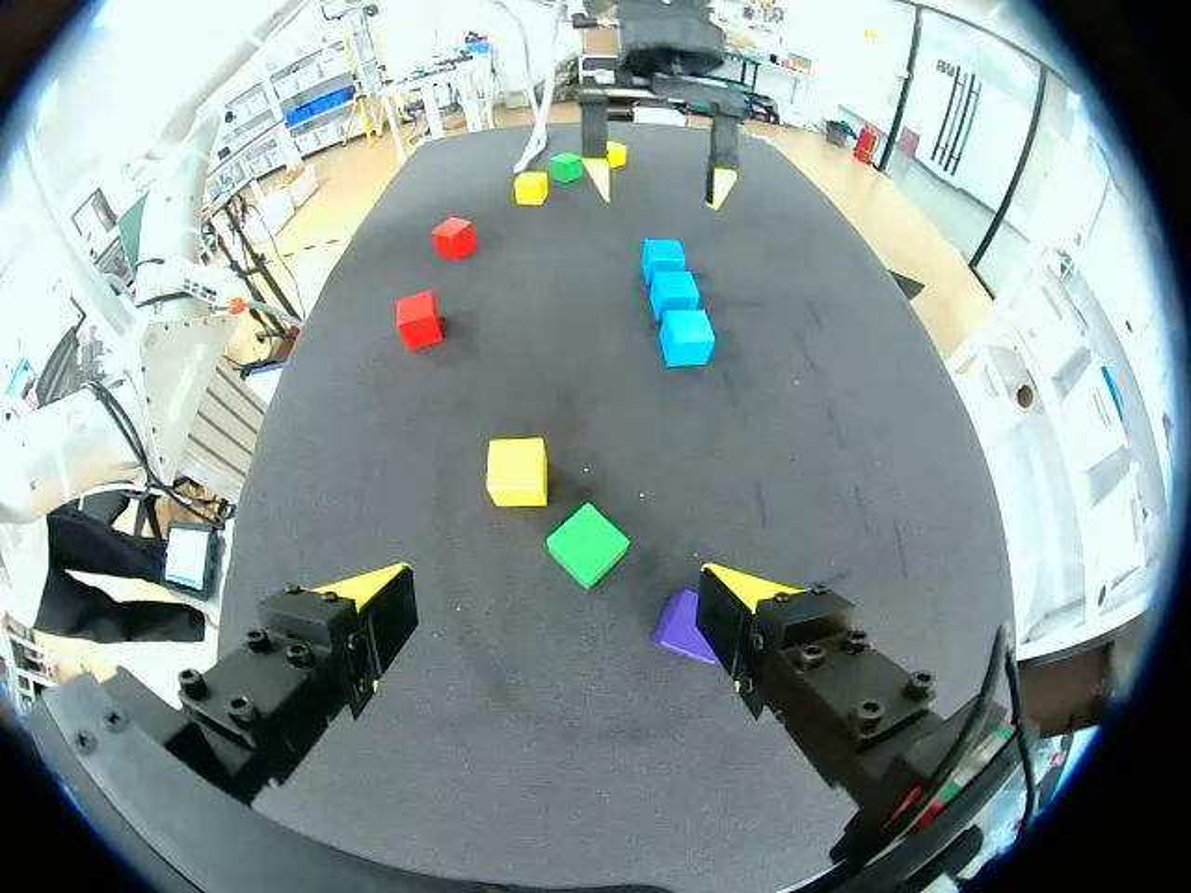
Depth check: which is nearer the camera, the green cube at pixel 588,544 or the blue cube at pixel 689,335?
green cube
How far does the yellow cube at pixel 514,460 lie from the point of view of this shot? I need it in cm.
21.0
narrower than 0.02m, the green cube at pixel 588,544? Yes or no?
No.
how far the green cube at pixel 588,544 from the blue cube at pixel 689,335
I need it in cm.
15.3
